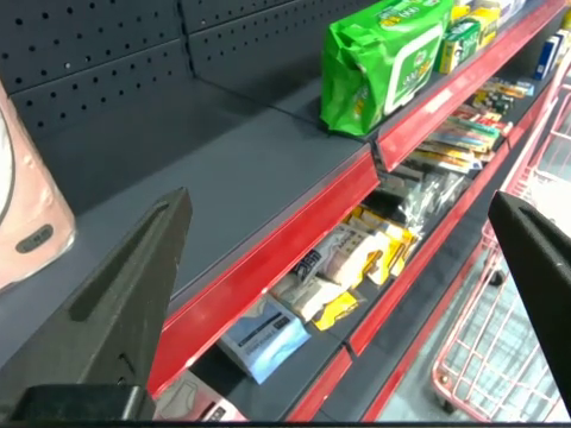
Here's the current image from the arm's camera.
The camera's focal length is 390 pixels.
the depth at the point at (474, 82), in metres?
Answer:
about 0.575 m
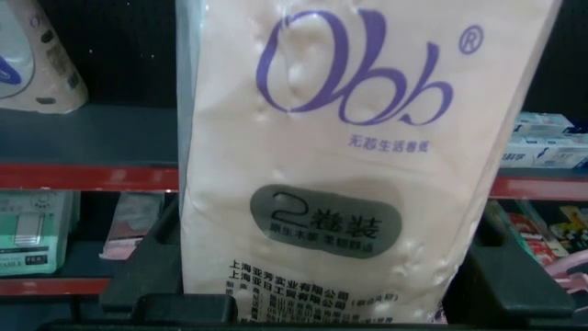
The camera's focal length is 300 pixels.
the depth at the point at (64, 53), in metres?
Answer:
about 0.470 m
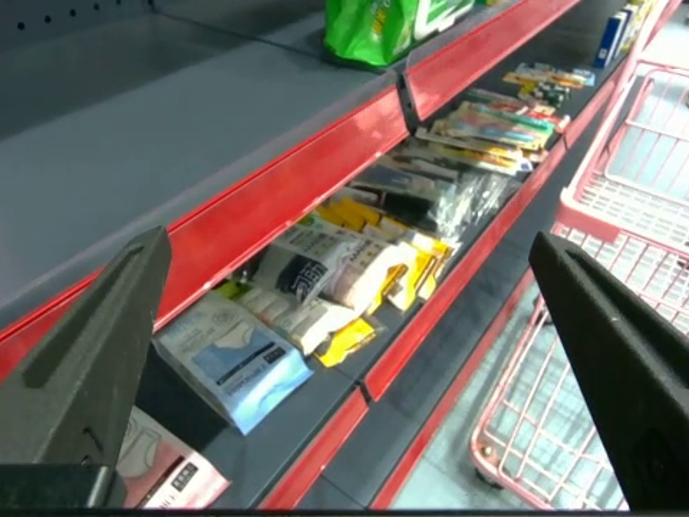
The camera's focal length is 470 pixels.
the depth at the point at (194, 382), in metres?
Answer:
about 0.603 m
